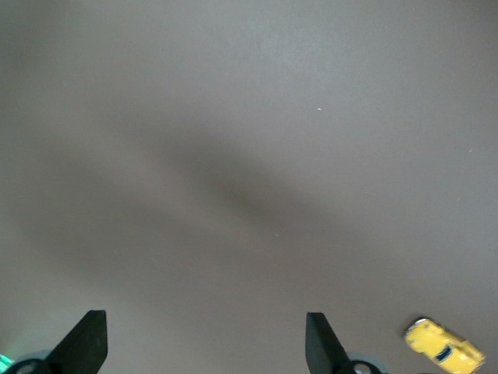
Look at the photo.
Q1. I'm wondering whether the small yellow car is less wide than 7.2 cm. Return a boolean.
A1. true

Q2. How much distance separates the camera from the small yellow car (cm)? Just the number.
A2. 44.9

